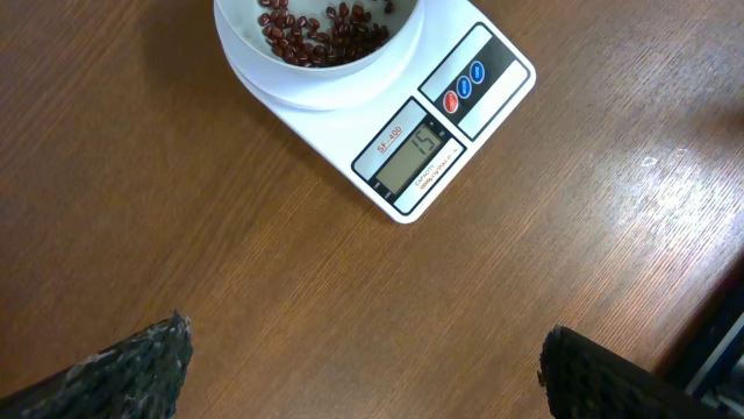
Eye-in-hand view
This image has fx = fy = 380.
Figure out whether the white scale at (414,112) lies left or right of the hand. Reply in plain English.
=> Right, no doubt.
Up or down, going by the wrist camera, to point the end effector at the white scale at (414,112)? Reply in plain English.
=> Should be up.
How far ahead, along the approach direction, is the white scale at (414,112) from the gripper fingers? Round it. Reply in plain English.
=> Around 8 in to go.
